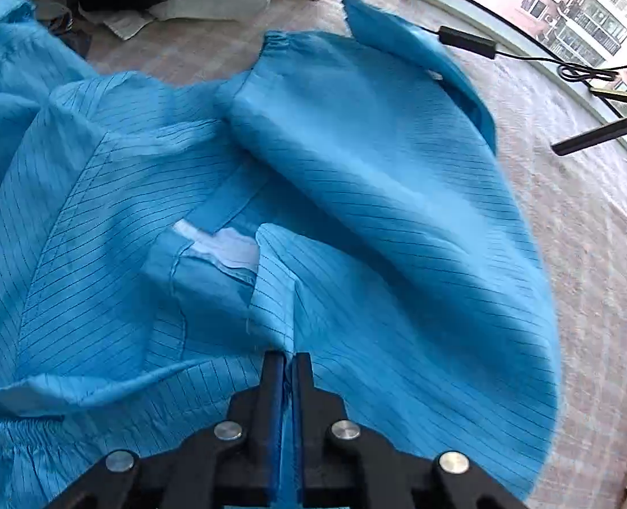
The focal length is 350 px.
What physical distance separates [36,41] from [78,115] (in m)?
0.084

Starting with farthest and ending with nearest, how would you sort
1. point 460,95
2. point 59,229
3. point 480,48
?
1. point 480,48
2. point 460,95
3. point 59,229

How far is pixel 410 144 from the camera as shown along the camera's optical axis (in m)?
0.201

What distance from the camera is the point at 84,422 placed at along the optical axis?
0.117 metres

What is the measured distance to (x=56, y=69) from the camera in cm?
15.3

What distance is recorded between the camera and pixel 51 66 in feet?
0.493

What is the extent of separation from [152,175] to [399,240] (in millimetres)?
121

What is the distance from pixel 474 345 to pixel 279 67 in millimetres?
203

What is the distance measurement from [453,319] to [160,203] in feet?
0.484

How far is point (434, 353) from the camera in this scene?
151 mm

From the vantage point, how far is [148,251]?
143 millimetres

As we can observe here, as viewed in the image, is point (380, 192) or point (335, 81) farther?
point (335, 81)

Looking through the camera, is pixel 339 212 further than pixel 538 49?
No

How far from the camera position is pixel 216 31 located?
0.269 metres

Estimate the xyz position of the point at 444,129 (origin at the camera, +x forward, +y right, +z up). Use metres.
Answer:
(0.207, 0.085, 0.081)

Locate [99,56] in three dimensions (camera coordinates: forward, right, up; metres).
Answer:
(0.240, -0.191, 0.186)

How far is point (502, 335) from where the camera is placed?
13.9cm

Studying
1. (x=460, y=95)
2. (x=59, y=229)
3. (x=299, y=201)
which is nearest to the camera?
(x=59, y=229)

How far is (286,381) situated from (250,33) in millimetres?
298

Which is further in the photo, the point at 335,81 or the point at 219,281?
the point at 335,81

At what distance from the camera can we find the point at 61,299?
0.129 metres

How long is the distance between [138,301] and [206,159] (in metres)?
0.083

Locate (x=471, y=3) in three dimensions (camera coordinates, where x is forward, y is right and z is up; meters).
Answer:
(0.345, 0.218, 0.337)
